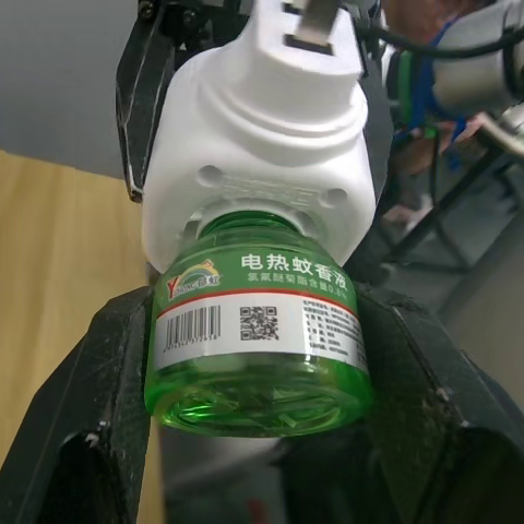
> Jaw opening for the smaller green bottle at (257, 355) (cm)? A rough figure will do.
4
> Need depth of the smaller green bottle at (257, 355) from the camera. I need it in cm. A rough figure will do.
6
